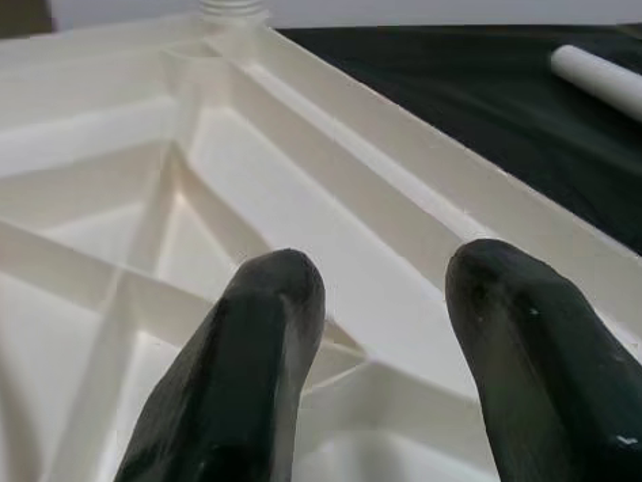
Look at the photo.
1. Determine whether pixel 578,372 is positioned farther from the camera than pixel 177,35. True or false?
false
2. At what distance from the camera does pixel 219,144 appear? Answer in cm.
around 32.2 centimetres
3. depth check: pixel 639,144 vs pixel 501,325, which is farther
pixel 639,144
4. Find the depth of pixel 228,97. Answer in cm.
around 35.8 centimetres
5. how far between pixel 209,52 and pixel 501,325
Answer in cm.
around 33.8 centimetres
